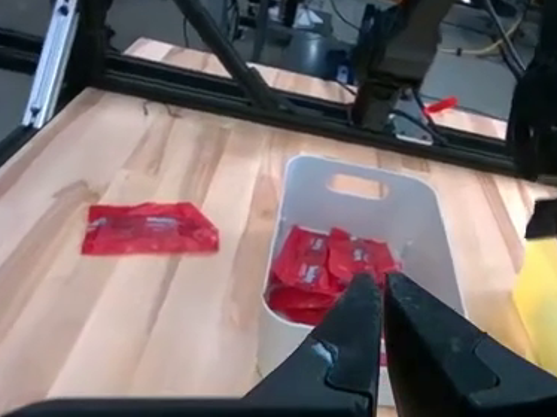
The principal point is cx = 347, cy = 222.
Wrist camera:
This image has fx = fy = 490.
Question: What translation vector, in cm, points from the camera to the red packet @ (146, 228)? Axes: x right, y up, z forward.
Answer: -17.1, -1.1, 42.1

